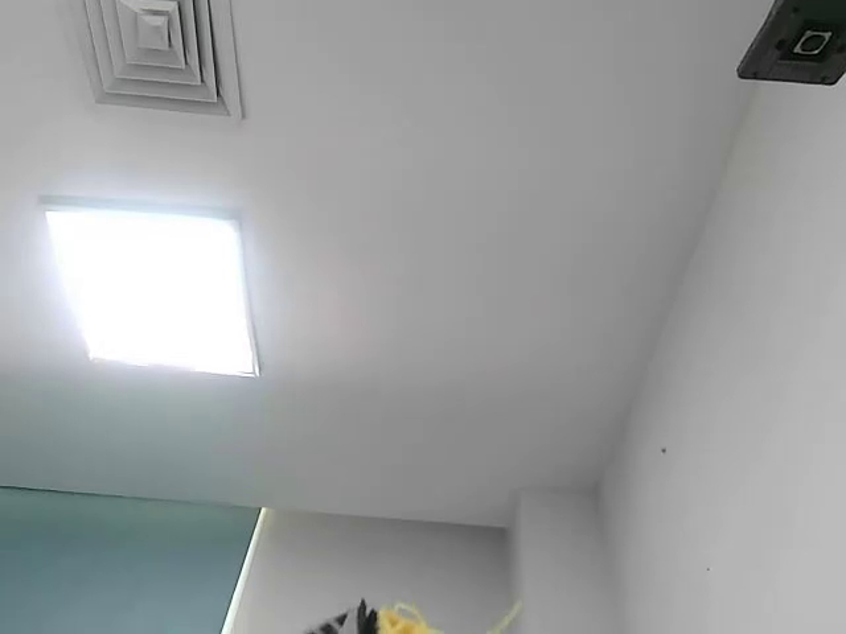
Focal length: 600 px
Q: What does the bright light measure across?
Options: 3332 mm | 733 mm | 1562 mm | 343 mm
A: 343 mm
